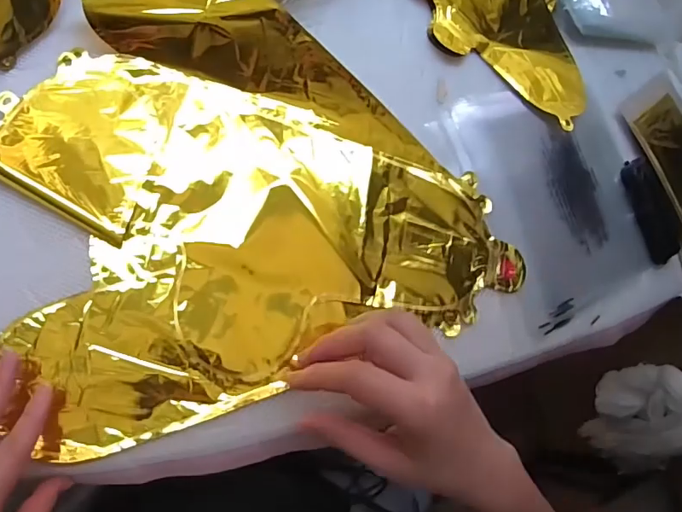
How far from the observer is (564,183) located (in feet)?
1.54

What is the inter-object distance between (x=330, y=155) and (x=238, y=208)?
83 millimetres

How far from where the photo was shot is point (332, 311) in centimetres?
37.0

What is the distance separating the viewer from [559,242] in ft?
1.48

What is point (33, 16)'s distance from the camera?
12.89 inches

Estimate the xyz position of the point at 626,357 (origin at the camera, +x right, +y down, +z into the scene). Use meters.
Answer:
(0.452, 0.143, 0.716)

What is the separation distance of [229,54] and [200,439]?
0.910ft

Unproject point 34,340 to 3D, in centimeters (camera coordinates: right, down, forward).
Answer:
(-19.7, 5.5, 29.7)

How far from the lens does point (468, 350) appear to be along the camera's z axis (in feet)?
1.30

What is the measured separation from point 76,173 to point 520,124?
38.6 cm

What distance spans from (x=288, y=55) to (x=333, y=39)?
0.07 metres

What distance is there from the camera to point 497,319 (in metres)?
0.41

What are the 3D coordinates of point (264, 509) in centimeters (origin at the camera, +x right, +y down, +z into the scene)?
(-5.4, 20.9, 39.8)

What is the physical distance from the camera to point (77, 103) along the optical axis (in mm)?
338

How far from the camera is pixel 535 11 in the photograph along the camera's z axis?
48.8 centimetres

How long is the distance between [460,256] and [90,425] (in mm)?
300

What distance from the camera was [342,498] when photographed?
1.497 feet

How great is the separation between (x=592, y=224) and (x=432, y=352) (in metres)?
0.27
